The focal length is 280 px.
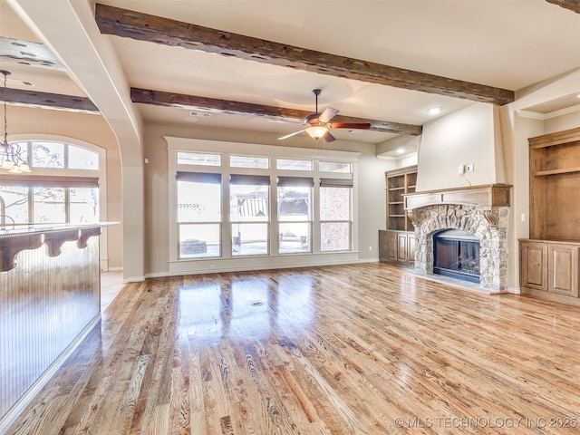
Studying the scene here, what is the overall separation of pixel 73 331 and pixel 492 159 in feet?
20.6

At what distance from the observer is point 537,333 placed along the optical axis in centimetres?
302

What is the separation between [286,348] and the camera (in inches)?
109

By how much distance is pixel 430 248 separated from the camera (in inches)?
240

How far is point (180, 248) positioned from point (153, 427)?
4.81 meters

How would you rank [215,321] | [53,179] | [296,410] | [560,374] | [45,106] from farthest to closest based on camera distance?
[53,179] > [45,106] > [215,321] > [560,374] > [296,410]

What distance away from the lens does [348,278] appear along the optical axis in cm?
575

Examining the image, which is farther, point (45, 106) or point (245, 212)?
point (245, 212)

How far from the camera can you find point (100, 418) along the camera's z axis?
1812 mm

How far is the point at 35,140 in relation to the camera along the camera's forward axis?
6.10 m

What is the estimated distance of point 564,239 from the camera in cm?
438

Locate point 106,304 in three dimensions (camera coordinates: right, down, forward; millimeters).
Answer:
(-2775, 1309, 4207)

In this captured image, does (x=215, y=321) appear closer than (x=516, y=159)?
Yes

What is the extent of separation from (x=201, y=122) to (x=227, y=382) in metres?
5.37

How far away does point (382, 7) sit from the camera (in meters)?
2.65

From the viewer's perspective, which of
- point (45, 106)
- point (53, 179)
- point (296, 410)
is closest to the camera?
point (296, 410)

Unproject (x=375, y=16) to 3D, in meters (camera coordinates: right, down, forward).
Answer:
(0.86, -2.01, 2.79)

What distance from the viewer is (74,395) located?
2053 millimetres

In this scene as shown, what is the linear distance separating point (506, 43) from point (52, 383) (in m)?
5.65

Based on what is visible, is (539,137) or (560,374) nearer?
(560,374)

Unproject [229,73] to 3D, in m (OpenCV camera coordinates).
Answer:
(-0.85, -2.03, 3.93)

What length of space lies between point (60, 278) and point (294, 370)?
2.37 metres

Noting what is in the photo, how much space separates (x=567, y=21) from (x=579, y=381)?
11.2 ft
